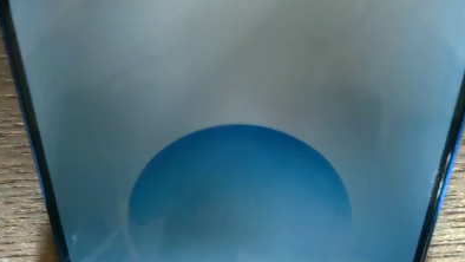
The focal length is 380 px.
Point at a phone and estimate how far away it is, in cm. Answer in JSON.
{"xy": [244, 91], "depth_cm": 6.6}
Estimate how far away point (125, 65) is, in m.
0.064
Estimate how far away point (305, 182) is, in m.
0.074
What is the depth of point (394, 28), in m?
0.062
